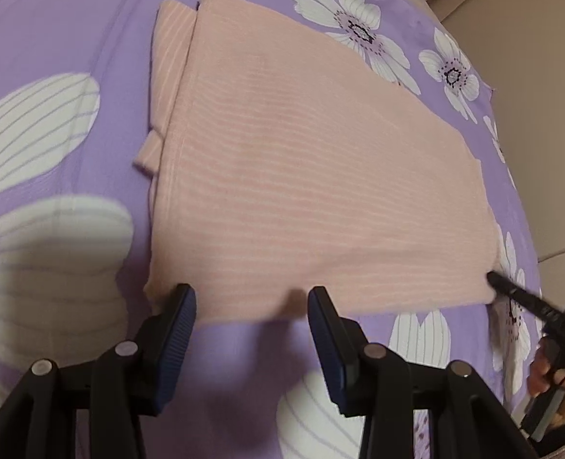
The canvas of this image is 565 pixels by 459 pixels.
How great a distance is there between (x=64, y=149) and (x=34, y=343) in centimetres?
8.5

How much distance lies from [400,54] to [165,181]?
479 millimetres

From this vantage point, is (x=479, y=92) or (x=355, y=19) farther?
(x=479, y=92)

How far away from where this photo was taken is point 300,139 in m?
0.169

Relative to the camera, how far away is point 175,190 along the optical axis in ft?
0.402

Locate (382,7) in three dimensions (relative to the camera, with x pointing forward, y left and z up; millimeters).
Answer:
(401, -189, 390)

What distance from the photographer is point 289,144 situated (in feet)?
0.538

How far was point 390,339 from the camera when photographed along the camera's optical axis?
0.559 ft

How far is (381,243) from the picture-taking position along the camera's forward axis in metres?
0.178

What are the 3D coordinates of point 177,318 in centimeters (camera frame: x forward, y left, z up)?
(8.7, 3.2, -2.8)

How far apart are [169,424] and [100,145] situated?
0.125 m

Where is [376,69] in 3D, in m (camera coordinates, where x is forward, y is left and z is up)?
(0.319, -0.120, 0.196)

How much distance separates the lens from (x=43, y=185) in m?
0.095

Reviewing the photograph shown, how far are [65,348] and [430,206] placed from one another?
0.852ft

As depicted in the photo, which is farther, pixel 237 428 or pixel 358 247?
pixel 358 247

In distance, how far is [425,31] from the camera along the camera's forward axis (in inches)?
17.48

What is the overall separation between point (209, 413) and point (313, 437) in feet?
0.185

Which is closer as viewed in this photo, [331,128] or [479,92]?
[331,128]

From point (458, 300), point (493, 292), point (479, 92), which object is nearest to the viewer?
point (458, 300)

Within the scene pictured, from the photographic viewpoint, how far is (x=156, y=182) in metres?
0.122

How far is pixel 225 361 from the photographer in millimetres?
115

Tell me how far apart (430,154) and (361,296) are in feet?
0.641

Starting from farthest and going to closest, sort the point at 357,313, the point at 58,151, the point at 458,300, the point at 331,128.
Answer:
1. the point at 458,300
2. the point at 331,128
3. the point at 357,313
4. the point at 58,151
